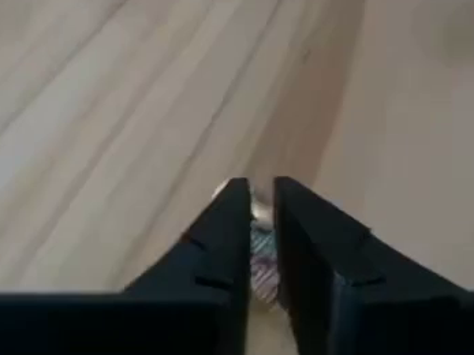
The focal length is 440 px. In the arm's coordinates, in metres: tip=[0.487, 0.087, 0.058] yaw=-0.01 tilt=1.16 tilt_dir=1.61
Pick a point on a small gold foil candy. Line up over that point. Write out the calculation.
Small gold foil candy: pixel (262, 261)
Where the gripper would land: (262, 290)
Gap right in the picture ~ 0.001 m
Gap up in the picture ~ 0.007 m
Picture right, in the arm's axes = (cos(yaw), sin(yaw)) = (cos(-0.01), sin(-0.01)) = (1.000, -0.010)
Picture up, in the arm's axes = (-sin(yaw), cos(yaw)) = (0.010, 1.000)
Move = gap right * picture right + gap up * picture up = 0.001 * (1.000, -0.010) + 0.007 * (0.010, 1.000) = (0.001, 0.007) m
New position = tip + move = (0.487, 0.087) + (0.001, 0.007) = (0.488, 0.094) m
Distance to move = sqrt(0.001**2 + 0.007**2) = 0.007 m
Lined up already (within 0.02 m)? 0.007 < 0.02, so yes
